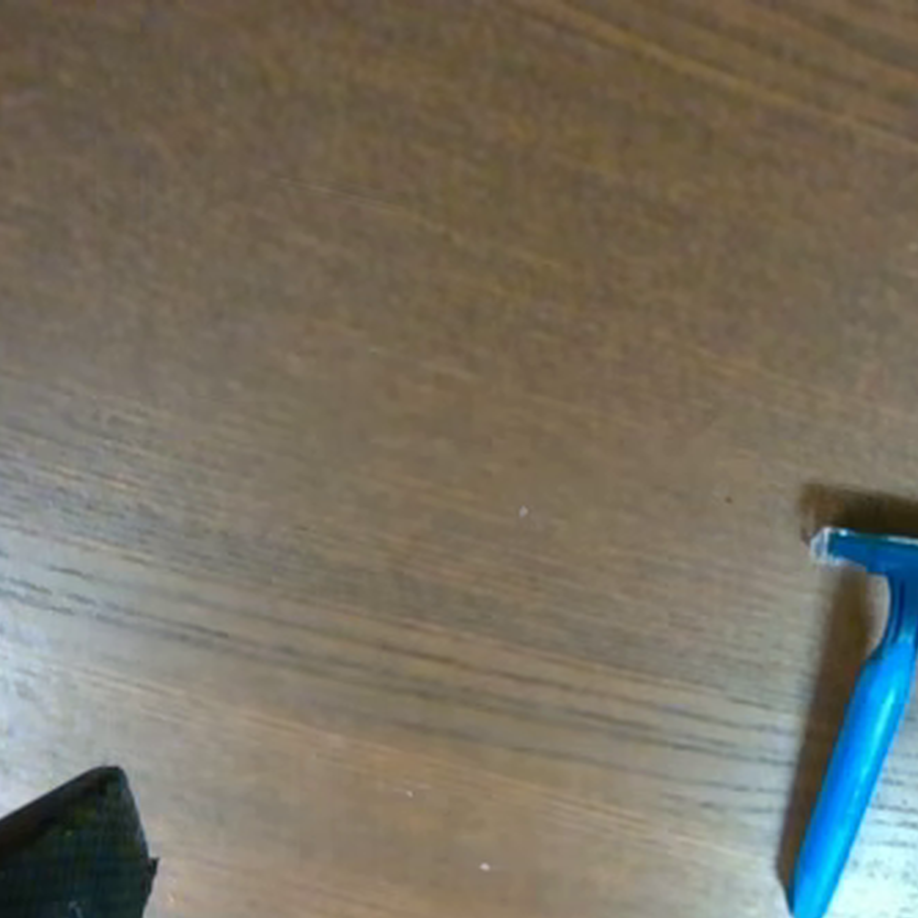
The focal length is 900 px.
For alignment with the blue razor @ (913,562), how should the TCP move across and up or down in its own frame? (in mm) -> It's 78 mm right and 32 mm down in the gripper's frame.
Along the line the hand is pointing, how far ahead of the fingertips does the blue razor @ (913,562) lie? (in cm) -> Roughly 11 cm.
